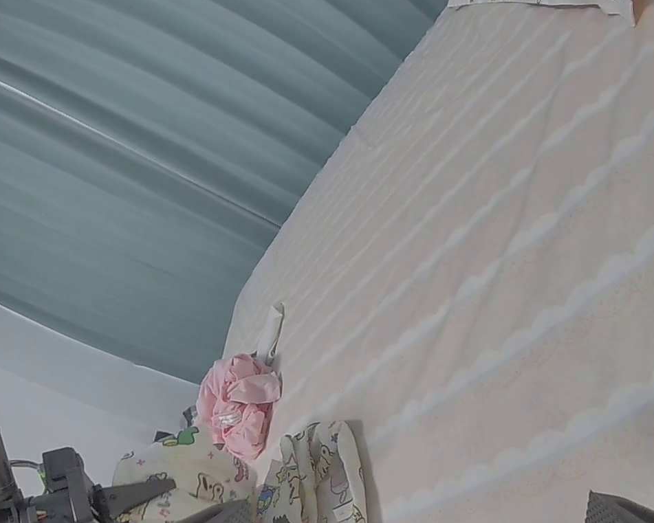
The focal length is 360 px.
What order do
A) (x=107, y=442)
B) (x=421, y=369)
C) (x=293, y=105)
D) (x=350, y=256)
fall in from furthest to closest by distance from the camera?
1. (x=107, y=442)
2. (x=293, y=105)
3. (x=350, y=256)
4. (x=421, y=369)

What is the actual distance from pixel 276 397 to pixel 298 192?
4.101ft

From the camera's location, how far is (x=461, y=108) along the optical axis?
49.6 centimetres

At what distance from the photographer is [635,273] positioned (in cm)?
15.9

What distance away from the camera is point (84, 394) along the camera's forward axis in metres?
2.293

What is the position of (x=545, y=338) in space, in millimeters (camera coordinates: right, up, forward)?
(141, -47, 199)

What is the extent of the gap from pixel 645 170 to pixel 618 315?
0.107 meters

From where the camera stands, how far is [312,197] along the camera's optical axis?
4.172 ft

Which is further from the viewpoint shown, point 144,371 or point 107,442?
point 144,371

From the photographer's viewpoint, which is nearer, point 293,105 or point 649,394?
point 649,394

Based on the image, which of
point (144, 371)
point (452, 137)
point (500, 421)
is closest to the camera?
point (500, 421)

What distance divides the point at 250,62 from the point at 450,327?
146.7 centimetres

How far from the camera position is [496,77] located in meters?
0.444

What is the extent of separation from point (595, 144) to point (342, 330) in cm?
38.2

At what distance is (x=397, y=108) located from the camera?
833mm

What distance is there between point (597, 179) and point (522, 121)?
151mm

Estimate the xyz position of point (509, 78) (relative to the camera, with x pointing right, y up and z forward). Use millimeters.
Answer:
(224, 252, 412)

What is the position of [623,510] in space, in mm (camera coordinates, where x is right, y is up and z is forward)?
(63, -53, 48)

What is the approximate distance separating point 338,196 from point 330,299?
0.404m

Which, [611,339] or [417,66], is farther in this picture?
[417,66]

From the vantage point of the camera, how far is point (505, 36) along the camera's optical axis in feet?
1.584

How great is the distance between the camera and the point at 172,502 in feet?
0.946

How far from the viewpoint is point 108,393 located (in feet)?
7.777
